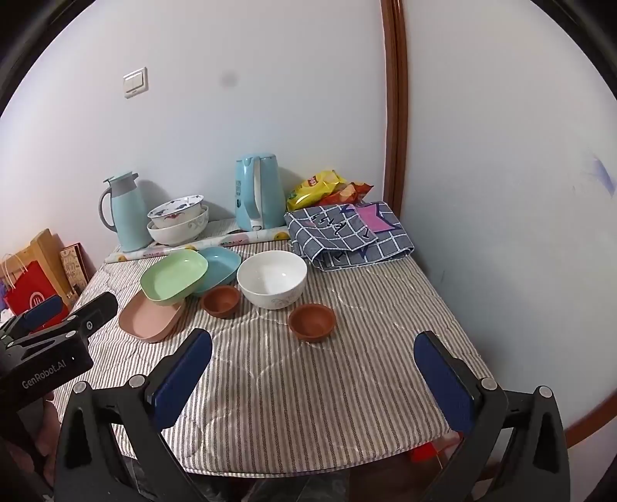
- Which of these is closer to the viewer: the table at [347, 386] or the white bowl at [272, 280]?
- The table.
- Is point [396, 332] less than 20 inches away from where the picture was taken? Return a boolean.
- True
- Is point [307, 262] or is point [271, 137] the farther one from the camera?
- Point [271, 137].
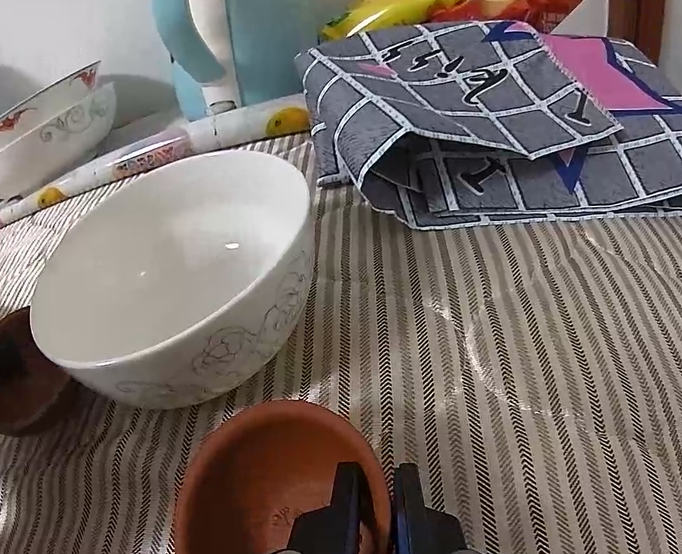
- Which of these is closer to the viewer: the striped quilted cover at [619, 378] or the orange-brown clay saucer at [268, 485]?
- The orange-brown clay saucer.
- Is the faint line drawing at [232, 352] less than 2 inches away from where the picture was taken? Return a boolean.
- False
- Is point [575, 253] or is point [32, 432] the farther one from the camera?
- Point [575, 253].
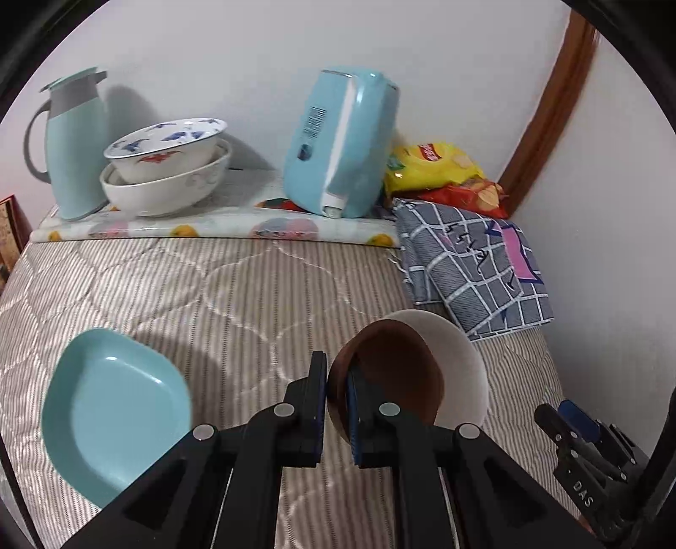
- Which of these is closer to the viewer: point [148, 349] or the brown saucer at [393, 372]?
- The brown saucer at [393, 372].
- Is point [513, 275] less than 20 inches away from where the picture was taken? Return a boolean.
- True
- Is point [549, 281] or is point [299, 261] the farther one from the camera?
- Point [549, 281].
